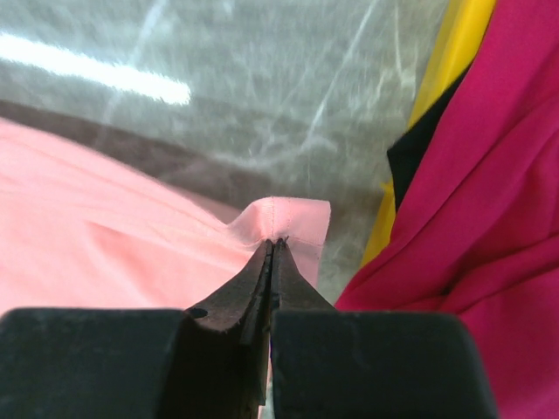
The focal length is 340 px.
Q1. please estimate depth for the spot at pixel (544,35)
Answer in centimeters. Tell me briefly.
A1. The depth is 15.4 cm.

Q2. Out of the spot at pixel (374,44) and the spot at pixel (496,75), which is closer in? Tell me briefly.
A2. Closer: the spot at pixel (496,75)

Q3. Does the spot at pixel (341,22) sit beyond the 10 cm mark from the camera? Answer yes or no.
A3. yes

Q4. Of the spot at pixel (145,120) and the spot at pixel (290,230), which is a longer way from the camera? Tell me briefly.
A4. The spot at pixel (145,120) is further away.

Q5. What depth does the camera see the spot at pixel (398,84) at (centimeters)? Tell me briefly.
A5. Estimated at 22.0 cm.

